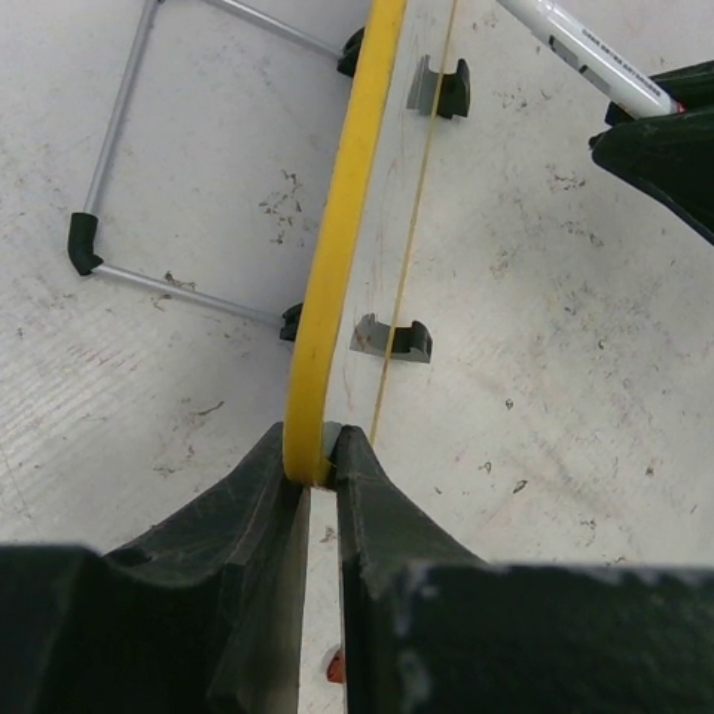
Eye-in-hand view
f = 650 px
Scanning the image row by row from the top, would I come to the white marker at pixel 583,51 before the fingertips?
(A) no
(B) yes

B

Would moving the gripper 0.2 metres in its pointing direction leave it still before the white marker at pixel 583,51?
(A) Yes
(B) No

B

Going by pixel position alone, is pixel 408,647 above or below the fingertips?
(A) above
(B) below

B

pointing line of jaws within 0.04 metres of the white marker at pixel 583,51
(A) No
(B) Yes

A

